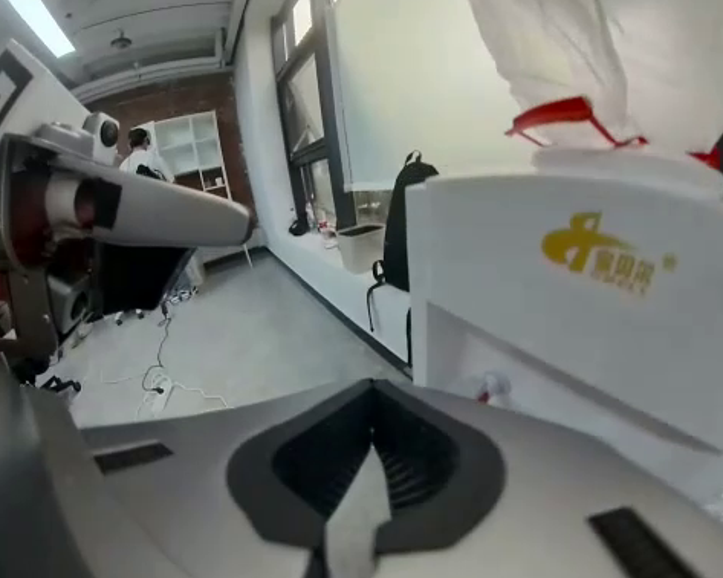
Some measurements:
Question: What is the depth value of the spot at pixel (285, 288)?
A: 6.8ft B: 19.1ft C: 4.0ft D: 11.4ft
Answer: A

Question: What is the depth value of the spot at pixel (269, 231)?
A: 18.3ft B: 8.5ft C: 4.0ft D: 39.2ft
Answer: B

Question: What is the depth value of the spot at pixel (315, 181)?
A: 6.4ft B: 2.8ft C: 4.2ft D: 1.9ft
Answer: A

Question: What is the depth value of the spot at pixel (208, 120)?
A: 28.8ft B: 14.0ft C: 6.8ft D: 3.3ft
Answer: C

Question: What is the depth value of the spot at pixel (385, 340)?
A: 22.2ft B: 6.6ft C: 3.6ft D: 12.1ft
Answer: C

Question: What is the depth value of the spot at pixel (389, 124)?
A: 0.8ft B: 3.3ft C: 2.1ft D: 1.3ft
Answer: B

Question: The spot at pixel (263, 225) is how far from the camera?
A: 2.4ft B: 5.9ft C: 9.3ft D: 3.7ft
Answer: C

